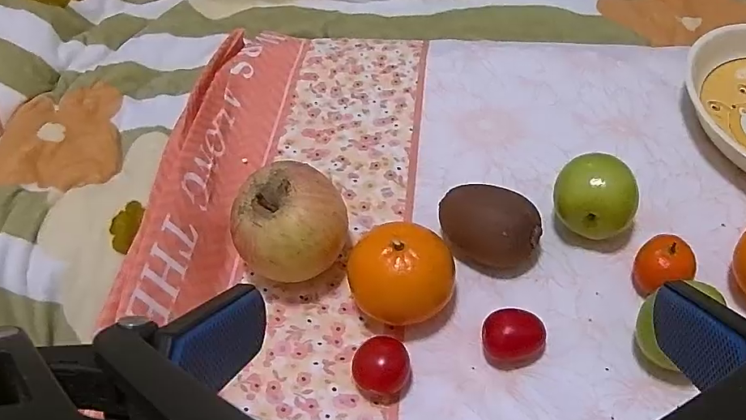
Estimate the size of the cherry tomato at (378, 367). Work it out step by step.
Actual size ≈ 3.1 cm
Endpoints: (351, 367), (410, 367)
Apparent size = 410 - 351 = 59 px
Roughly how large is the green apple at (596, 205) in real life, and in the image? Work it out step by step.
Actual size ≈ 5.4 cm
Endpoints: (596, 153), (596, 239)
Apparent size = 239 - 153 = 86 px
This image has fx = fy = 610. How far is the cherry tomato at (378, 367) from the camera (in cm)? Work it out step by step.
Distance = focal length · actual size / apparent size = 610 · 3.1 / 59 = 32.1 cm
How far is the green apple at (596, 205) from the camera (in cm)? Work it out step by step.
Distance = focal length · actual size / apparent size = 610 · 5.4 / 86 = 38.3 cm
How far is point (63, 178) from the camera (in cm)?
66.2
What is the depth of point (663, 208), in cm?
40.6
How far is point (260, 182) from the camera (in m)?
0.347
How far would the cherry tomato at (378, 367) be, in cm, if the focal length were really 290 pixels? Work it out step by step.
Distance = focal length · actual size / apparent size = 290 · 3.1 / 59 = 15.2 cm
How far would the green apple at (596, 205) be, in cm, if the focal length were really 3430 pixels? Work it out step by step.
Distance = focal length · actual size / apparent size = 3430 · 5.4 / 86 = 215.4 cm
